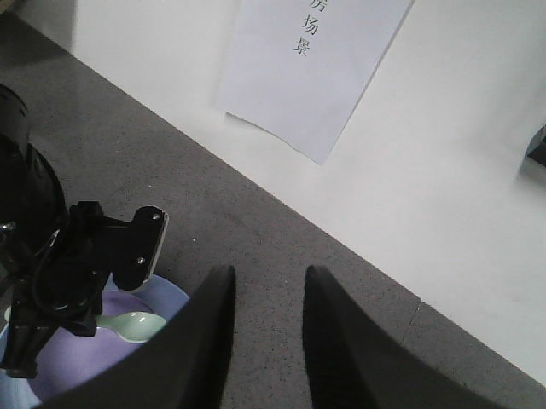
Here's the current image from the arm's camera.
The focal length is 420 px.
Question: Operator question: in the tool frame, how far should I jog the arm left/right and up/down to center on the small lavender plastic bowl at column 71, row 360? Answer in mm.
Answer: Move the gripper 212 mm to the left and 256 mm down.

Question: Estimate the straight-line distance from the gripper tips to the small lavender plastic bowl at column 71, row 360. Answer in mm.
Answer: My estimate: 421 mm.

